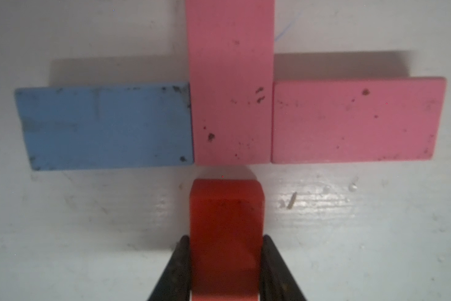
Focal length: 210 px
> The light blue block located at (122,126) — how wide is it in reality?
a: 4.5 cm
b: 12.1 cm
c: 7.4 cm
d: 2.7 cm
d
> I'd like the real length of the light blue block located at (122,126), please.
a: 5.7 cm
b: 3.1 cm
a
